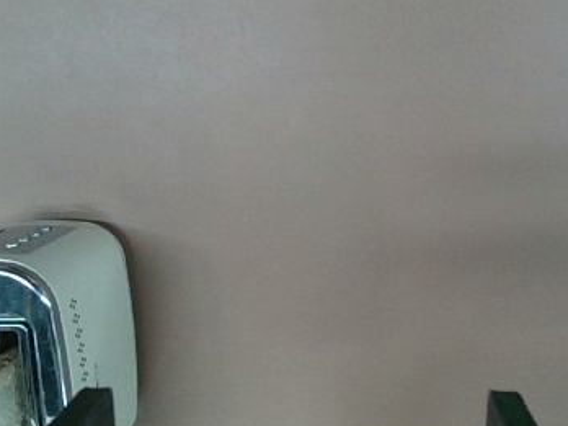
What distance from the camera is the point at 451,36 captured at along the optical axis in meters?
0.61

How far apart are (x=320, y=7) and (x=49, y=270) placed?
34.8cm

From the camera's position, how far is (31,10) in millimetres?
648

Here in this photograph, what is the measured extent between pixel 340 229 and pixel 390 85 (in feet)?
0.51

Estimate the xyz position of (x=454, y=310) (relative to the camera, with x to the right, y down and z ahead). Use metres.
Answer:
(0.182, 0.104, 0.665)

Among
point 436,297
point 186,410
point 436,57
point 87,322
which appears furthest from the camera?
point 186,410

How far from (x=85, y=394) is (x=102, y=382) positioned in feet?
1.58

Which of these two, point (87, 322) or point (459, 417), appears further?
point (459, 417)

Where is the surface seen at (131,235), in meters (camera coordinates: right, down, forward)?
(-0.159, 0.023, 0.684)

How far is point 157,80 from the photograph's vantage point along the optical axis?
0.65m

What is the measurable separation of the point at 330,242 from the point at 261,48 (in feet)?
0.69

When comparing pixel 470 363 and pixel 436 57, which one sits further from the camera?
pixel 470 363

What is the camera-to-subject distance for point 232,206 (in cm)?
66.7

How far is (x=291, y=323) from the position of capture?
68.6cm

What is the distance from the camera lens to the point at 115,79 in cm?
65.3

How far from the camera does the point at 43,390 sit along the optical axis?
0.53 meters

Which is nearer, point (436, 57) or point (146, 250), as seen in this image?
point (436, 57)

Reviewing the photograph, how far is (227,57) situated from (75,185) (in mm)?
208

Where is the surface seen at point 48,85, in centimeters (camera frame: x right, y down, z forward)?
(-23.9, -13.0, 66.1)

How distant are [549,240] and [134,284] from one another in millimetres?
441

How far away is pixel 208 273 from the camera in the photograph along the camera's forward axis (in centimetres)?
68.4

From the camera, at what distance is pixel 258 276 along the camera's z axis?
2.228 feet

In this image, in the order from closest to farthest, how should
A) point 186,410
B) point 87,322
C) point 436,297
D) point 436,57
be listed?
point 87,322 < point 436,57 < point 436,297 < point 186,410
